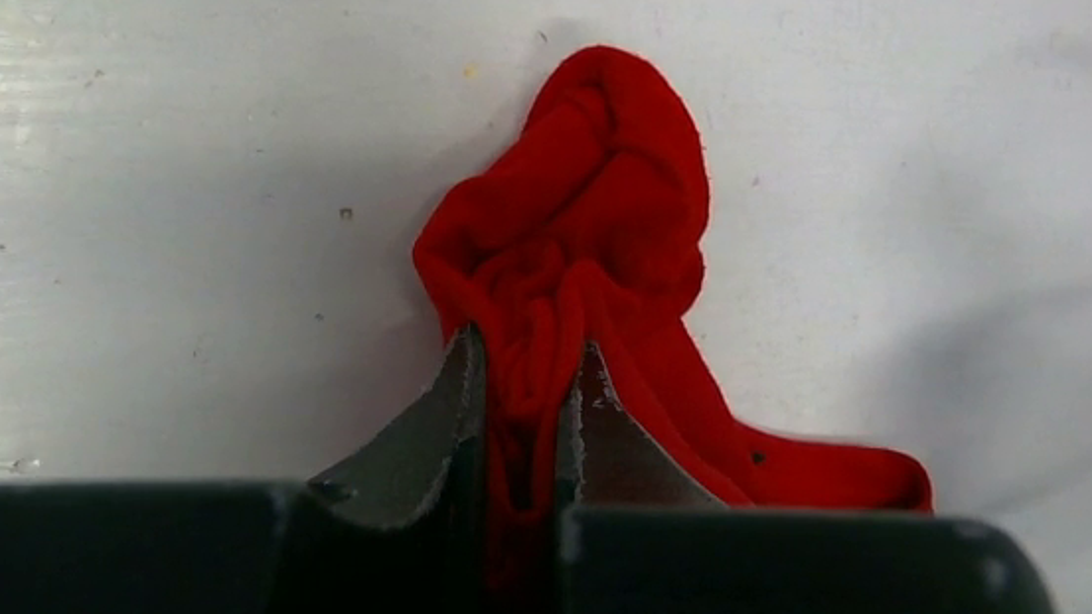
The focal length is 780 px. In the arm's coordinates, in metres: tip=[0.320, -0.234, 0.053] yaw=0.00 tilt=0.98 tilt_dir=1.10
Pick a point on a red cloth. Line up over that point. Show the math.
Red cloth: pixel (561, 247)
Going straight down, the gripper lands at: (449, 328)
Gap right in the picture: about 0.016 m
Gap up in the picture: about 0.020 m
Picture right, in the arm's axes = (cos(yaw), sin(yaw)) = (cos(0.00), sin(0.00)) = (1.000, 0.000)
Picture up, in the arm's axes = (-sin(yaw), cos(yaw)) = (0.000, 1.000)
Move = gap right * picture right + gap up * picture up = 0.016 * (1.000, 0.000) + 0.020 * (0.000, 1.000) = (0.016, 0.020) m
Target = tip + move = (0.320, -0.234) + (0.016, 0.020) = (0.336, -0.214) m
Distance to move = sqrt(0.016^2 + 0.020^2) = 0.026 m
Lined up before moving (within 0.02 m)? 0.026 >= 0.02, so no
